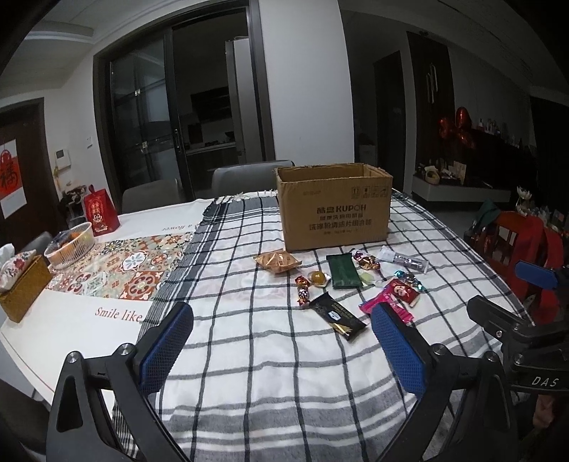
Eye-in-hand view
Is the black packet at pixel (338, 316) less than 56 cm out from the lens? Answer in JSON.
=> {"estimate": true}
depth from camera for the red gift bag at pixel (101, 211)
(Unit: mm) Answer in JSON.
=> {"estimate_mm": 667}
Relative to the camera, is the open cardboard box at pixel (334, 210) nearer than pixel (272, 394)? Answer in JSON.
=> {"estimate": false}
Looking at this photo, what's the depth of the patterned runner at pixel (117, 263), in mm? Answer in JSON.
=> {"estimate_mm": 495}
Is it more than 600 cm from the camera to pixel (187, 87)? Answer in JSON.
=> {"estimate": false}
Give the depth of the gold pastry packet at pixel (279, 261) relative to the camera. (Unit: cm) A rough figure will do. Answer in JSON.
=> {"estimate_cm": 39}
